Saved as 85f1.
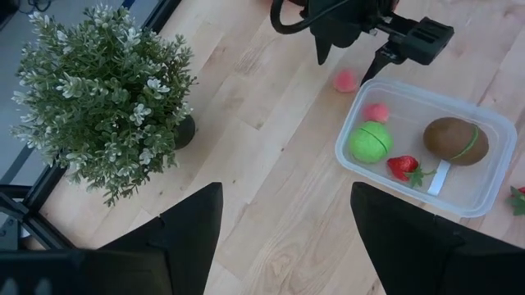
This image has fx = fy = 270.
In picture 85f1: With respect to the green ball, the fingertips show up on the left side of the frame.
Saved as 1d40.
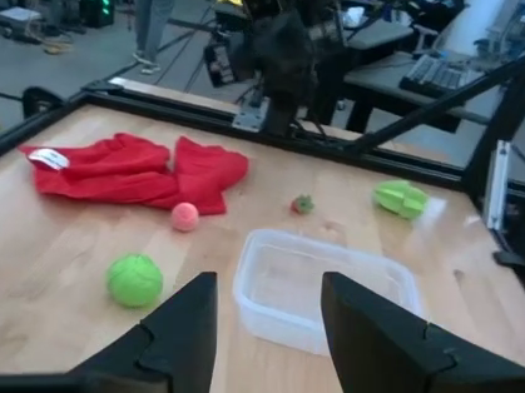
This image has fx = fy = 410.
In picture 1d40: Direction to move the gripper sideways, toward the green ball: left.
